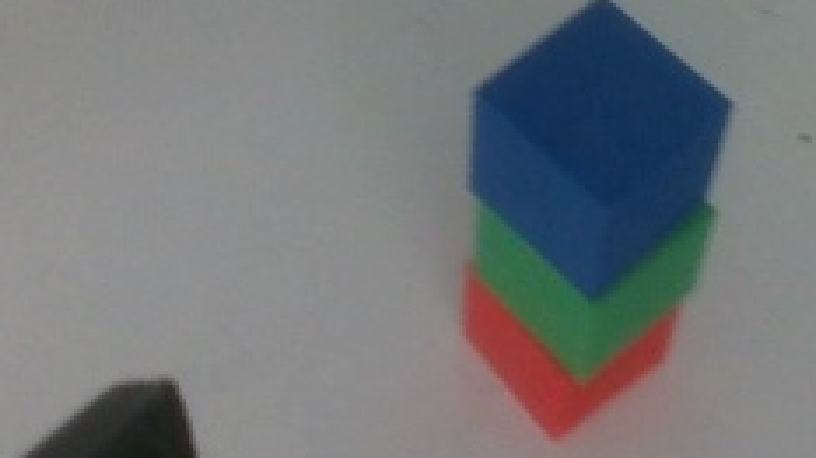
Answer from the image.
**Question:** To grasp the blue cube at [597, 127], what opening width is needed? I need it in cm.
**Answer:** 6.3 centimetres

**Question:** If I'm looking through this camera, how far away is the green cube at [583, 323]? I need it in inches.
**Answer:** 17.6 inches

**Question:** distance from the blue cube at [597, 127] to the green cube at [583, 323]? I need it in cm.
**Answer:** 6.5 centimetres

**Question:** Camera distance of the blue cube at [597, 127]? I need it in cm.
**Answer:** 41.5 centimetres

